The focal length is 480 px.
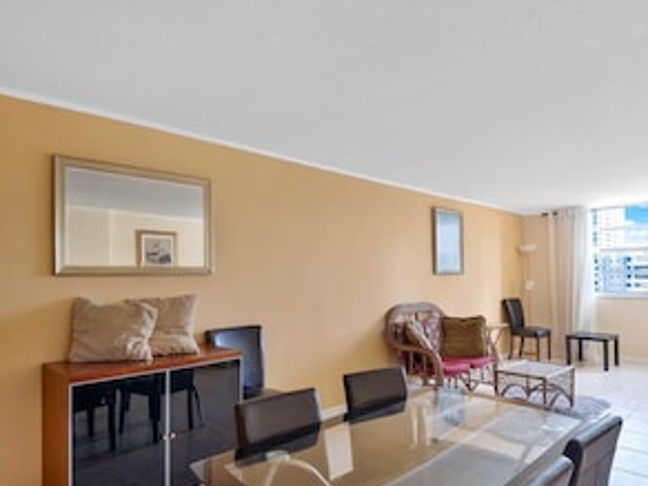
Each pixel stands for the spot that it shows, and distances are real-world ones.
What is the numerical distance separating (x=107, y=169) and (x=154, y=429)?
60.8 inches

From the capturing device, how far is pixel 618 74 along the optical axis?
2.33m

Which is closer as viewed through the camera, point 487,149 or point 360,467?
point 360,467

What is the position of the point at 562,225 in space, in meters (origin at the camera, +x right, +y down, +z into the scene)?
(3.45, -0.23, 6.55)

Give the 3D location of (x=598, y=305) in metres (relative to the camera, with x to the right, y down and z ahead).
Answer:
(3.92, 0.90, 6.39)

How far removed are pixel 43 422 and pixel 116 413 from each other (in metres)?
0.48

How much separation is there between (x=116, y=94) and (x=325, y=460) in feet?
7.35

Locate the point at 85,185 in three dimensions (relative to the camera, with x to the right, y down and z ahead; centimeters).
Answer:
(-136, -32, 294)

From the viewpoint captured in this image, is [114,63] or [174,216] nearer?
[114,63]

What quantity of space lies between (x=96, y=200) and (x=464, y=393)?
8.19 feet

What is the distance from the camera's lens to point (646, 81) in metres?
2.40

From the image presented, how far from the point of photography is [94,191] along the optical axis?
2967mm

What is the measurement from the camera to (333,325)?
169 inches

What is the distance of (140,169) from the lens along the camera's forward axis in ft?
10.4

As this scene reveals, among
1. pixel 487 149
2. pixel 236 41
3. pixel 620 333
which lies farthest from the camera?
pixel 620 333

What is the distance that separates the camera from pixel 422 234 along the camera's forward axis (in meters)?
5.36

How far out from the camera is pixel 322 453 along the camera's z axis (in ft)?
6.21

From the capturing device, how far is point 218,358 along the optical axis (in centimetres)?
294

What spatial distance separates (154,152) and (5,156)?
31.8 inches

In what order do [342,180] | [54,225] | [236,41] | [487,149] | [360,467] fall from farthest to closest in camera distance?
[342,180]
[487,149]
[54,225]
[236,41]
[360,467]

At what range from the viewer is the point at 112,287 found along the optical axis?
303 cm

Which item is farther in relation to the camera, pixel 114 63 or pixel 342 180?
pixel 342 180

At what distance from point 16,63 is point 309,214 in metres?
2.29
